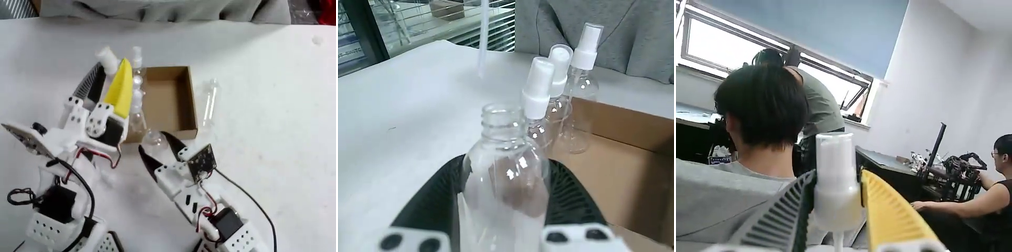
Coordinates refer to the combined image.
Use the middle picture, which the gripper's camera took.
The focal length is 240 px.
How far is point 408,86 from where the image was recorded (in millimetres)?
471

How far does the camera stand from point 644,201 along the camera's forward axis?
25.7 cm

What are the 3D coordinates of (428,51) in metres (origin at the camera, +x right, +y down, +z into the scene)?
(-0.212, -0.194, 0.614)

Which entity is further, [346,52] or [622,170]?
[346,52]

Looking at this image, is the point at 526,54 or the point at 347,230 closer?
the point at 347,230

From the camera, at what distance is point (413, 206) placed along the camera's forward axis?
0.091 m

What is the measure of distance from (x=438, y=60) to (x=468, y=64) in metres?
0.080

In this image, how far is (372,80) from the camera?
502 mm

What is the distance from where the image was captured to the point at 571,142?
0.316 metres

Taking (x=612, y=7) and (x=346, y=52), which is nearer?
(x=612, y=7)

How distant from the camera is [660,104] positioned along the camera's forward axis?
0.387 metres

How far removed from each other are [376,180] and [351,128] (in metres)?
0.135

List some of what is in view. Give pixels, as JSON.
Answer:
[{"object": "open bottle", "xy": [504, 183]}]

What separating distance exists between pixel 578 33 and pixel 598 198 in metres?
0.305

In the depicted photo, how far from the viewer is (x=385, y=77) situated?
0.509 meters

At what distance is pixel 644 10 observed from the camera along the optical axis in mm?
330

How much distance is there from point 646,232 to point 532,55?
0.432 m

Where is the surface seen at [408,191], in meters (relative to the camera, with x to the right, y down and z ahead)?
(-0.116, 0.075, 0.272)
